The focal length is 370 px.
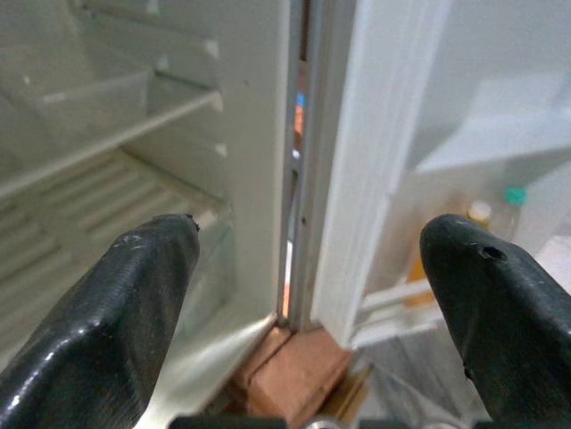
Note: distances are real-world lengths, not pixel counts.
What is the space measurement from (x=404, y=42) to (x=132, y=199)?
42.1 centimetres

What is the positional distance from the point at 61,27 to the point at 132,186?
23.7cm

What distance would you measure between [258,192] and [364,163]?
0.176 meters

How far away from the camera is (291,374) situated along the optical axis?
671 millimetres

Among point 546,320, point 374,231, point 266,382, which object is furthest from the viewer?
point 266,382

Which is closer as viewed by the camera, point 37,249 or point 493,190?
point 37,249

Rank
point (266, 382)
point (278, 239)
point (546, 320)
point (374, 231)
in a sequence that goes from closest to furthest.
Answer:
point (546, 320) < point (374, 231) < point (278, 239) < point (266, 382)

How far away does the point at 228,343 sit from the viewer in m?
0.642

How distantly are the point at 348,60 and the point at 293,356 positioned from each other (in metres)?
0.555

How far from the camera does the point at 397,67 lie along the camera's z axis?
0.293 m

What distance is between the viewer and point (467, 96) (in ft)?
1.436

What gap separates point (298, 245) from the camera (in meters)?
0.524

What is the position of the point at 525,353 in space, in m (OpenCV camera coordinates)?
(0.041, 0.024, 0.063)

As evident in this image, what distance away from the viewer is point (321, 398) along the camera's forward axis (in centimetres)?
71.8

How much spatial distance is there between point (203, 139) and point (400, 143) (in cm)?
26.9

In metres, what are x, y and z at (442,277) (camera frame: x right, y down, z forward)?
(0.038, 0.016, 0.091)

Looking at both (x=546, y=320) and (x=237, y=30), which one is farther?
(x=237, y=30)

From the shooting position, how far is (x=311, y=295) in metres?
0.589

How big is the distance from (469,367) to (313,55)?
333 millimetres

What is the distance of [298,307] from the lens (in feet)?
2.076

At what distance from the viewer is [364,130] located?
1.149ft

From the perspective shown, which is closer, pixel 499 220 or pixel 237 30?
pixel 237 30

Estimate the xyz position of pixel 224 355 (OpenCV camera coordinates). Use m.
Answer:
(-0.115, 0.244, 0.626)
